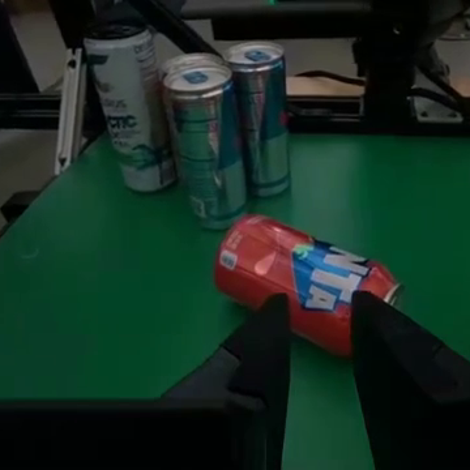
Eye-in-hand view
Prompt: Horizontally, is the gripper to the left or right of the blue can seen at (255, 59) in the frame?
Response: right

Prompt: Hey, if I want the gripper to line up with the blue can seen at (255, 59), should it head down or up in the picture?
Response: up

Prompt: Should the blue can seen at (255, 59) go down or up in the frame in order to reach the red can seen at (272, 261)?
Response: down

